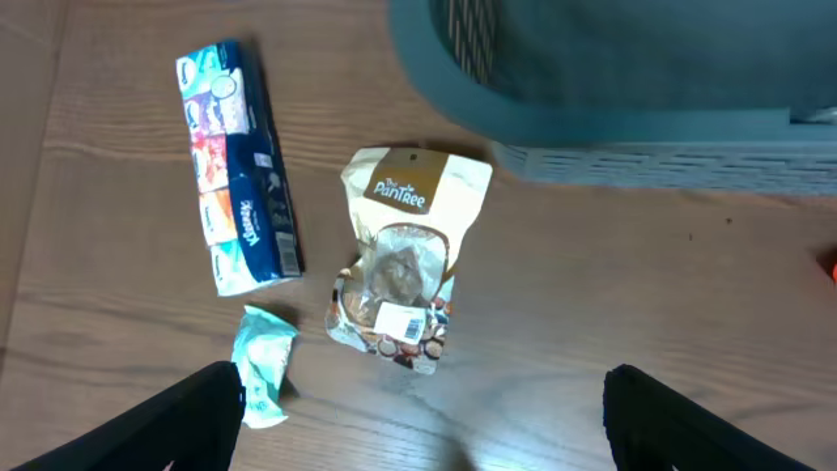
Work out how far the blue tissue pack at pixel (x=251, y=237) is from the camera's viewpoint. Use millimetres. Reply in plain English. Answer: The blue tissue pack at pixel (x=251, y=237) has a depth from the camera of 420 mm.
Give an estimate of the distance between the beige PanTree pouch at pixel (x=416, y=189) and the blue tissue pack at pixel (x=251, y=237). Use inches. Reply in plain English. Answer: The direct distance between the beige PanTree pouch at pixel (x=416, y=189) and the blue tissue pack at pixel (x=251, y=237) works out to 7 in.
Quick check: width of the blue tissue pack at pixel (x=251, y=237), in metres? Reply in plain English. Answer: Edge to edge, the blue tissue pack at pixel (x=251, y=237) spans 0.09 m.
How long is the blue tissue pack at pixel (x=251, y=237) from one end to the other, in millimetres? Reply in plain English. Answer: Taking its longest dimension, the blue tissue pack at pixel (x=251, y=237) measures about 263 mm.
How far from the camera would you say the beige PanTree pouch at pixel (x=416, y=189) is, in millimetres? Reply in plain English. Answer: The z-distance from the camera to the beige PanTree pouch at pixel (x=416, y=189) is 408 mm.
